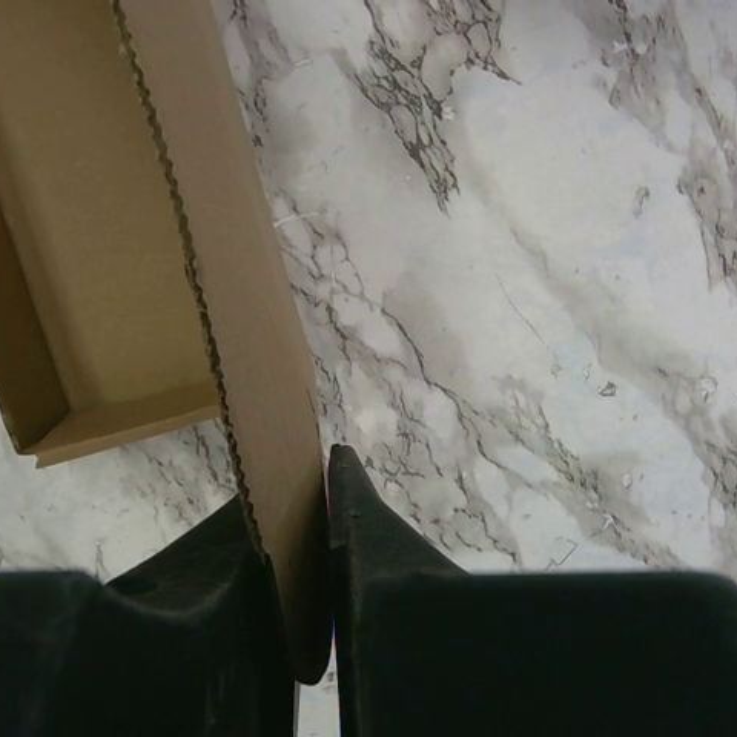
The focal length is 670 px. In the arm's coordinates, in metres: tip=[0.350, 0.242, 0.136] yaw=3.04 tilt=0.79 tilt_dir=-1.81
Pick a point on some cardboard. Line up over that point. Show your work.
Cardboard: pixel (63, 99)
Going straight down, the gripper lands at: (292, 392)
Error right in the picture: about -0.083 m
Error up in the picture: about 0.111 m
Picture right, in the arm's axes = (cos(yaw), sin(yaw)) = (cos(3.04), sin(3.04)) = (-0.995, 0.101)
Picture up, in the arm's axes = (-sin(yaw), cos(yaw)) = (-0.101, -0.995)
Move = error right * picture right + error up * picture up = -0.083 * (-0.995, 0.101) + 0.111 * (-0.101, -0.995) = (0.071, -0.119) m
Target = tip + move = (0.350, 0.242) + (0.071, -0.119) = (0.421, 0.123) m
Distance to move = sqrt(0.071^2 + (-0.119)^2) = 0.139 m
Lined up to begin with (within 0.02 m)? 0.139 >= 0.02, so no
